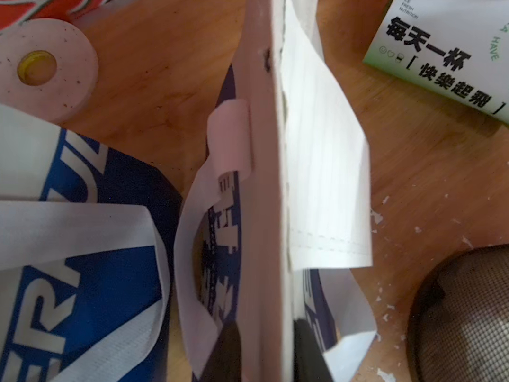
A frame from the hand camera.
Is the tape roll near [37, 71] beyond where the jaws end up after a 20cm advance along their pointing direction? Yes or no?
Yes
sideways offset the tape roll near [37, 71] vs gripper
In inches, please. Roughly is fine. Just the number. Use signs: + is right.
-10
